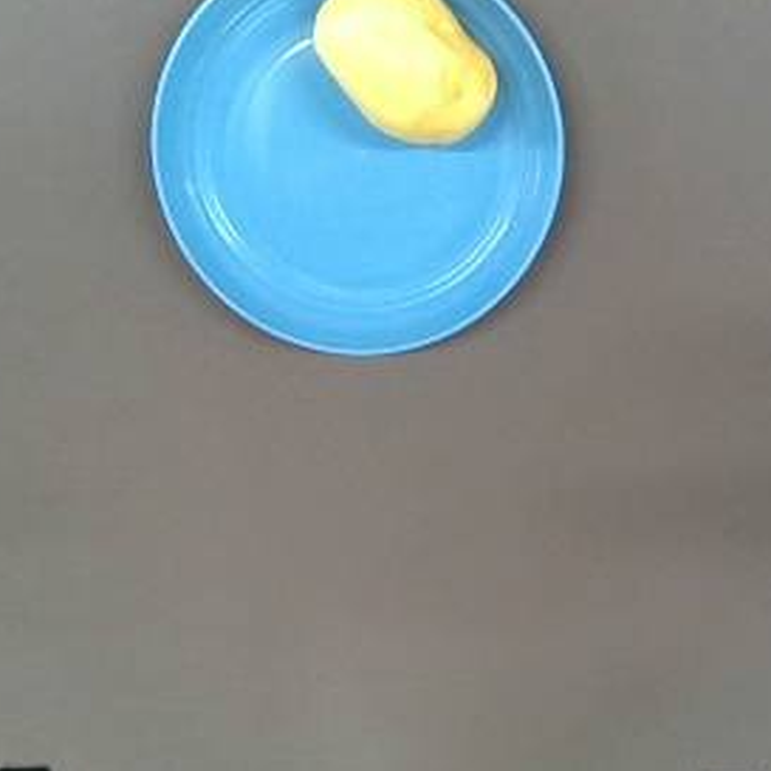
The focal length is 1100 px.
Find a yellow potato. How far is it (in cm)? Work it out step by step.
Pixel: (391, 43)
Edges: (350, 99), (454, 16)
Apparent span = sqrt((454 - 350)^2 + (99 - 16)^2) = 133 px
Physical span: about 6.0 cm
Distance = focal length * physical span / apparent span = 1100 * 6.0 / 133 = 49.6 cm
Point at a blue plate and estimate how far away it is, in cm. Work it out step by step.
Pixel: (354, 241)
Edges: (213, 289), (500, 1)
Apparent span = sqrt((500 - 213)^2 + (289 - 1)^2) = 407 px
Physical span: about 19.8 cm
Distance = focal length * physical span / apparent span = 1100 * 19.8 / 407 = 53.5 cm
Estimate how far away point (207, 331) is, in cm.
57.8
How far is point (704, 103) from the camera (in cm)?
54.4
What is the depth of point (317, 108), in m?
0.538
